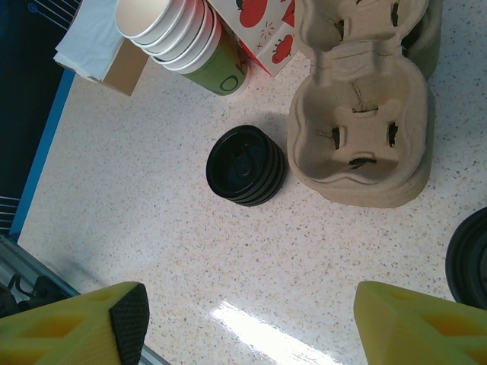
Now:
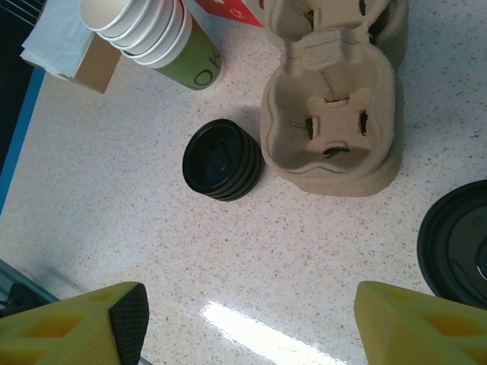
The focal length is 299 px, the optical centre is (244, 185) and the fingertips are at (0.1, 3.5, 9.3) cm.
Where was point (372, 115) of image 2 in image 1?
[402, 128]
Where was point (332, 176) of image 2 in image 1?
[360, 188]
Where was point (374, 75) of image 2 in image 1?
[406, 88]
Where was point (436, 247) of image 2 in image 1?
[467, 264]
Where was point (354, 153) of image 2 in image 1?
[381, 164]
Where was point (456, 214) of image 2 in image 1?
out of view
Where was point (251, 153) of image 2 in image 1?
[275, 159]
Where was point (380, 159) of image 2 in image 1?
[410, 172]
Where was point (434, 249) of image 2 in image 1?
[464, 266]
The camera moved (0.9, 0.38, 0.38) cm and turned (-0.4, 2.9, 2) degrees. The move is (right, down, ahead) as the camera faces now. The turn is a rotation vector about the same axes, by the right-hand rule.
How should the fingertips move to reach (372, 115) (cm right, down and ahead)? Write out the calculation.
Match in image 1: (402, 128)
Lens distortion: small
Corrected for the turn = (402, 128) rotated by (0.4, -2.9, -2) degrees = (381, 122)
Parallax in x = 381 - 372 = 9 px, too small to triangulate
Depth ≈ 20.8 cm
Right of the camera = (x - centre x) · depth / focal length = (372 - 244) · 20.8 / 299 = 8.9 cm
Down from the camera = (y - centre y) · depth / focal length = (115 - 185) · 20.8 / 299 = -4.9 cm
From the fingertips = (right, down, depth) - fingertips = (8.9, -4.9, 20.8) - (0.1, 3.5, 9.3) = (8.8, -8.4, 11.5) cm
Is that point where the fingertips would close? no
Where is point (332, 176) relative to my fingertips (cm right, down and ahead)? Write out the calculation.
Match in image 1: (360, 188)
Lens distortion: small
Corrected for the turn = (360, 188) rotated by (0.4, -2.9, -2) degrees = (343, 182)
Parallax in x = 343 - 332 = 11 px
Pixels from centre = 343 - 244 = 99 px
Depth = (focal length · move right - pixels from centre · move ahead) / parallax = (299 · 0.9 - 99 · 0.38) / 11 = (269.1 - 37.62) / 11 = 231.48 / 11 = 21.0 cm
Right of the camera = (x - centre x) · depth / focal length = (332 - 244) · 21.0 / 299 = 6.2 cm
Down from the camera = (y - centre y) · depth / focal length = (176 - 185) · 21.0 / 299 = -0.6 cm
From the fingertips = (right, down, depth) - fingertips = (6.2, -0.6, 21.0) - (0.1, 3.5, 9.3) = (6.1, -4.1, 11.7) cm
Is that point where the fingertips would close? no
